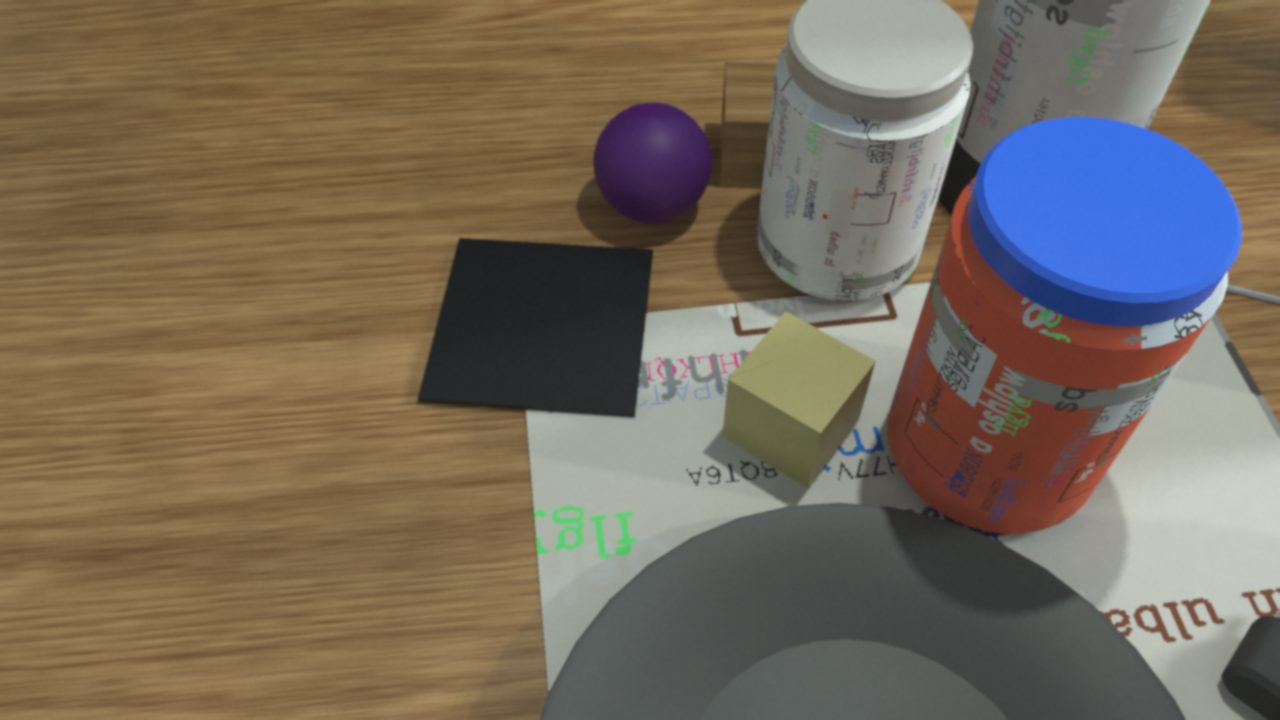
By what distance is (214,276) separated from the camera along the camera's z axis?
50.8 centimetres

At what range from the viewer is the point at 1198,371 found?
1.537 ft

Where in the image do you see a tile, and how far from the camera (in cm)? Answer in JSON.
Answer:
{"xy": [541, 328], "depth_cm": 48.2}

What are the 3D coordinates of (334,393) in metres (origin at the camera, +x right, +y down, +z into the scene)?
(-0.134, 0.015, 0.467)

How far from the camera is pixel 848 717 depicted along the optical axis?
0.377 meters

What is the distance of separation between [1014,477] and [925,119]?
139 mm

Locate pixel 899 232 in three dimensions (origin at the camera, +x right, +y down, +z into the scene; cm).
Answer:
(11.1, -5.4, 45.5)

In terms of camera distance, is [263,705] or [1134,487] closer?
[263,705]

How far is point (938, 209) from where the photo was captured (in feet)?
1.737

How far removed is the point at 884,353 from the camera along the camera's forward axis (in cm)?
47.6

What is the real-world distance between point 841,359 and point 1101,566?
5.04 inches

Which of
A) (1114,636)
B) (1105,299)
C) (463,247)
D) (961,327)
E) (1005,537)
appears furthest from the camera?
(463,247)

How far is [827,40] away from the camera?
0.413 m

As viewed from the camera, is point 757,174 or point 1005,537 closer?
point 1005,537

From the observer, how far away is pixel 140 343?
48.4 centimetres

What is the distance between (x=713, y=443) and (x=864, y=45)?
170 mm

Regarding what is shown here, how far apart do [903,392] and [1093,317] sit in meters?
0.108

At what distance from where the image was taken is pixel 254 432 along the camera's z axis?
1.494 ft
